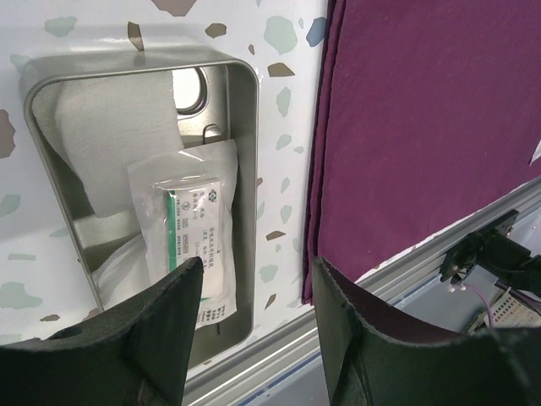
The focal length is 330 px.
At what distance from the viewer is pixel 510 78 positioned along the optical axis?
32.4 centimetres

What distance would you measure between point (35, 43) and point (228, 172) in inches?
3.89

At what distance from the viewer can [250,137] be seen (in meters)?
0.164

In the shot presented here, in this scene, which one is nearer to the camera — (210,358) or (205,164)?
(205,164)

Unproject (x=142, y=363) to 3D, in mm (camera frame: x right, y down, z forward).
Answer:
(-31, 36, 75)

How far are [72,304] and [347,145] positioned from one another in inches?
7.84

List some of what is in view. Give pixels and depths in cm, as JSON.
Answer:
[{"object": "sealed packet", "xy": [190, 224], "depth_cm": 17.8}, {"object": "steel tray", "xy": [245, 118], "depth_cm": 16.2}]

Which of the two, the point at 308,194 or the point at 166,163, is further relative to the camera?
the point at 308,194

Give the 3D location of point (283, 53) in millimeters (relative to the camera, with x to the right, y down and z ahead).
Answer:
(4, -81, 176)

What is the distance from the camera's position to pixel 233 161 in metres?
0.184

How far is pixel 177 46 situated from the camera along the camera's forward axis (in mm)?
145

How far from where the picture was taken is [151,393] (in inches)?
3.20

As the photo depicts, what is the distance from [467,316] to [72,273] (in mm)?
921

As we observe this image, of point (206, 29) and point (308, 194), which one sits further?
point (308, 194)

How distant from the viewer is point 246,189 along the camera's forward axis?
7.35 inches

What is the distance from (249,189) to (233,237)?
4.7 centimetres

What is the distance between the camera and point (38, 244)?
0.508 ft

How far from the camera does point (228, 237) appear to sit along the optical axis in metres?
0.207
